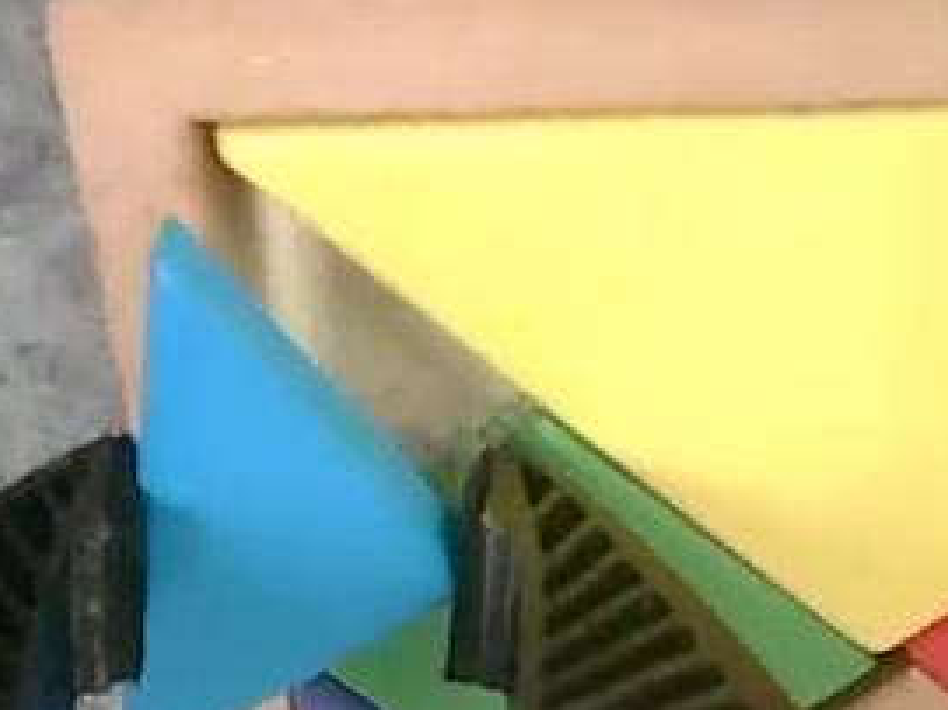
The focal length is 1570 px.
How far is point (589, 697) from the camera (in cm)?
9.9
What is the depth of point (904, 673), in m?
0.135
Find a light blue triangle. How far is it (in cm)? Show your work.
Location: (299, 536)
Endpoints: (144, 493), (444, 512)
Apparent span = √((444 − 144)² + (512 − 493)²) = 301 px
Physical span ≈ 2.4 cm
Depth = focal length × physical span ÷ apparent span = 1570 × 2.4 ÷ 301 = 12.5 cm
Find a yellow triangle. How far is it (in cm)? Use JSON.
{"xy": [897, 344], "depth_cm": 12.0}
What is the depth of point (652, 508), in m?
0.131
